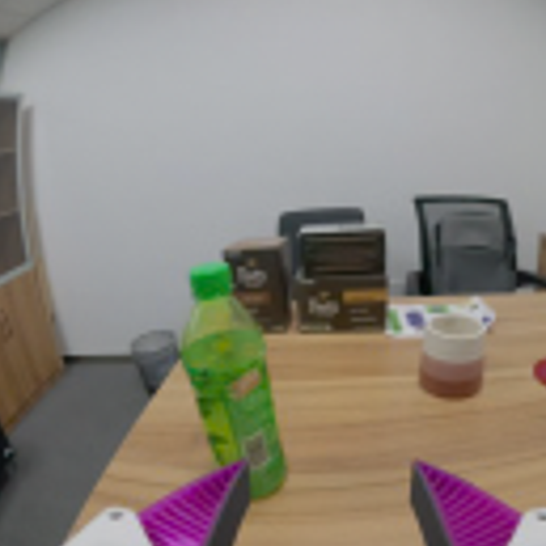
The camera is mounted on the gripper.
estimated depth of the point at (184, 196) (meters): 1.9
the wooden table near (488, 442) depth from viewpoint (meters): 0.3
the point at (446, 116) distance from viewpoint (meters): 1.5
